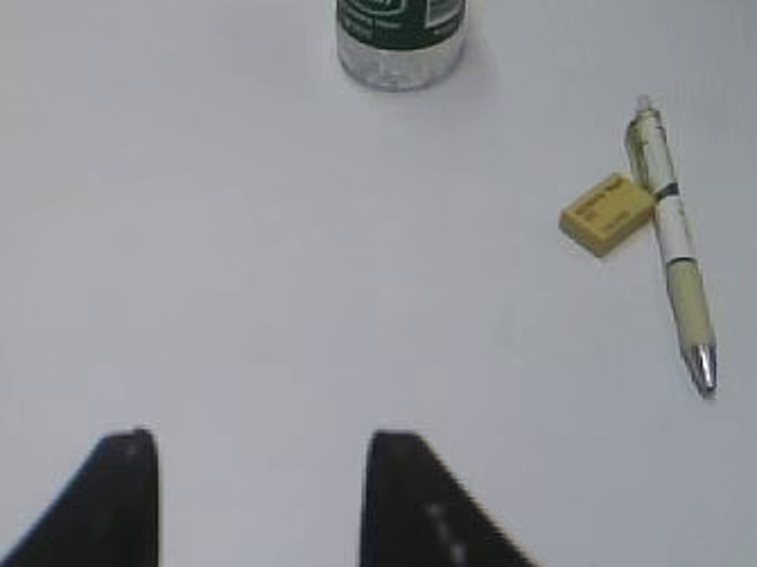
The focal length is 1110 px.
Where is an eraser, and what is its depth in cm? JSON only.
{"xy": [618, 204], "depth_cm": 43.8}
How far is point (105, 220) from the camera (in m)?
0.464
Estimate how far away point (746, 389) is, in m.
0.391
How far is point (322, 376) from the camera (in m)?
0.406
